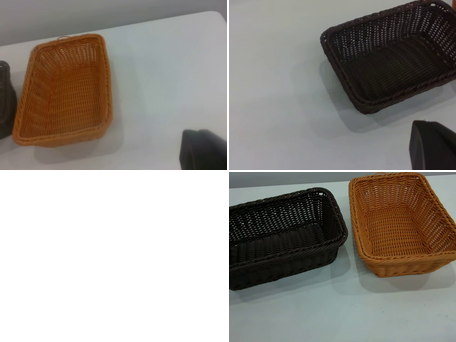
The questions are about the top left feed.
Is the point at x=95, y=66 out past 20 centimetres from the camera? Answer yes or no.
Yes
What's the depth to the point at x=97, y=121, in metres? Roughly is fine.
0.46
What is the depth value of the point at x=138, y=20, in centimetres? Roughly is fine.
69
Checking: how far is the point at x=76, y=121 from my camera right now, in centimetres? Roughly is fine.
47
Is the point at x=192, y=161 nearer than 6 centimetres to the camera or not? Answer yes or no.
No
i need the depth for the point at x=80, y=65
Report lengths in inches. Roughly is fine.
22
